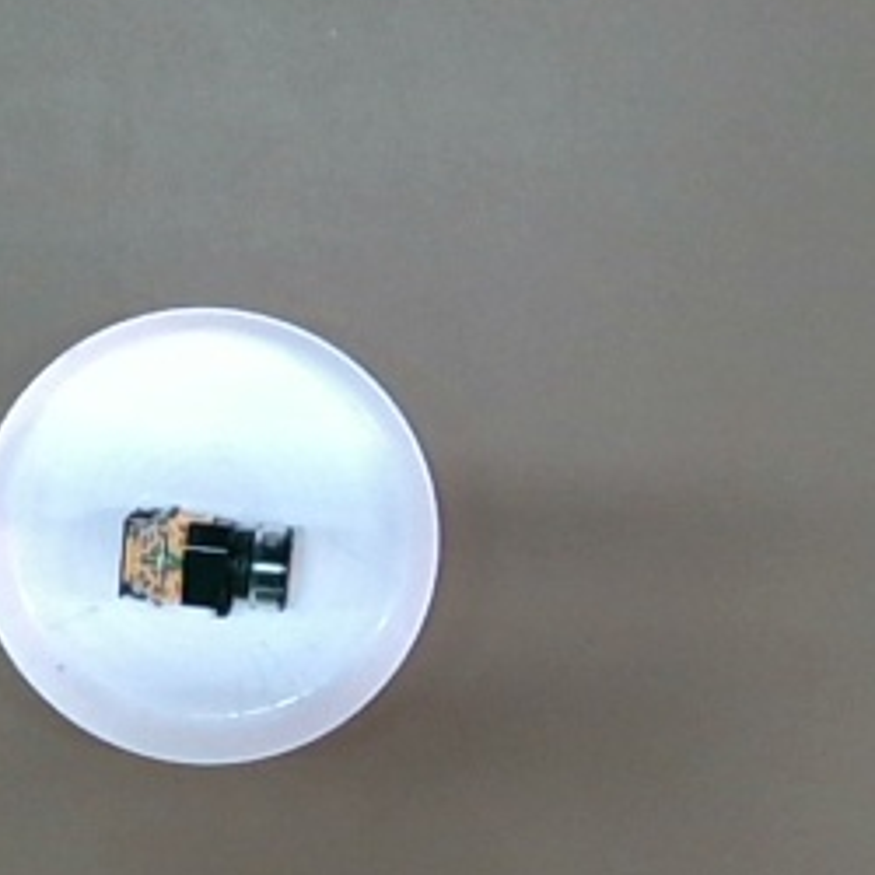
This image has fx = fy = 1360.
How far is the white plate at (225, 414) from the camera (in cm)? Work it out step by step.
Actual size ≈ 18.5 cm
Edges: (204, 309), (204, 761)
Size in the image = 761 − 309 = 452 px
Depth = focal length × actual size ÷ size in the image = 1360 × 18.5 ÷ 452 = 55.7 cm
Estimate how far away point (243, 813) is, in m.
0.579
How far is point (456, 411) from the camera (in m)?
0.551
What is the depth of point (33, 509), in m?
0.552
